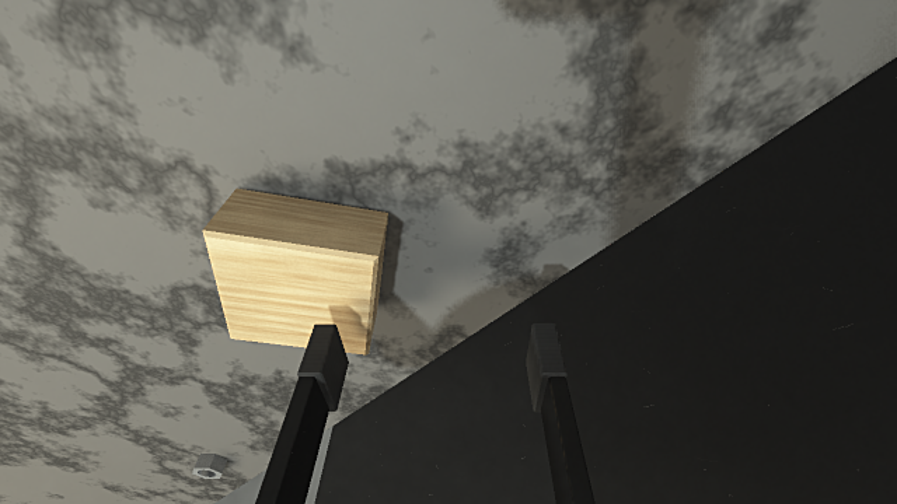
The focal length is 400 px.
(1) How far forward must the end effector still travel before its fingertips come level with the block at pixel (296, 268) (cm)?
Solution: Ignoring sideways offset, the block at pixel (296, 268) is ahead of the fingertips along the gripper's axis by 1.1cm.
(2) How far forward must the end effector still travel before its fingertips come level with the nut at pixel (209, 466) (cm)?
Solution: Ignoring sideways offset, the nut at pixel (209, 466) is ahead of the fingertips along the gripper's axis by 2.6cm.
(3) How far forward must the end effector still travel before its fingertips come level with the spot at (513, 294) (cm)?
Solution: Ignoring sideways offset, the spot at (513, 294) is ahead of the fingertips along the gripper's axis by 3.9cm.
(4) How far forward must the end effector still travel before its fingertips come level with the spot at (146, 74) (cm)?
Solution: Ignoring sideways offset, the spot at (146, 74) is ahead of the fingertips along the gripper's axis by 3.9cm.
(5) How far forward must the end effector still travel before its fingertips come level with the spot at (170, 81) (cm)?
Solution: Ignoring sideways offset, the spot at (170, 81) is ahead of the fingertips along the gripper's axis by 3.9cm.
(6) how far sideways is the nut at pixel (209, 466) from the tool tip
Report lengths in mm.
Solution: Measured sideways from the fingers, the position of the nut at pixel (209, 466) is 167mm left.
